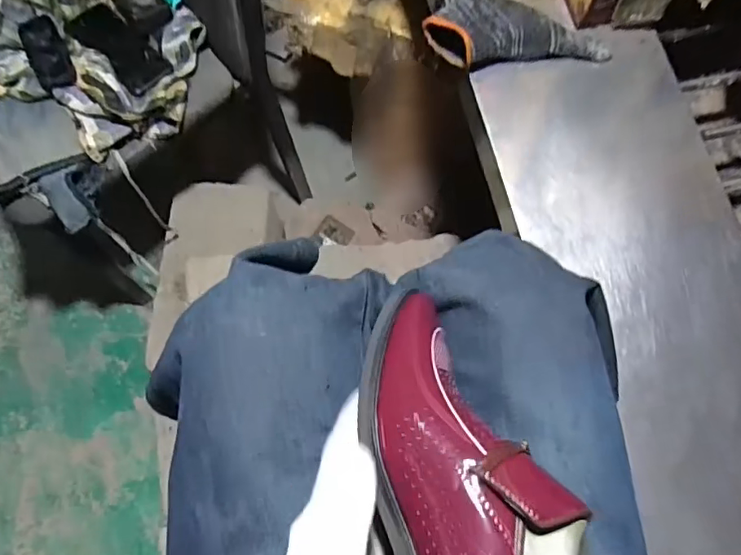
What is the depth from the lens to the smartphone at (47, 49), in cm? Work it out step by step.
Edge pixels: (33, 17), (62, 87)
Physical span across the line of sight ~ 11.1 cm
Span in the image = sqrt((62 - 33)**2 + (87 - 17)**2) = 76 px
Focal length ~ 540 px
Depth = focal length * physical span / span in the image = 540 * 11.1 / 76 = 78.9 cm
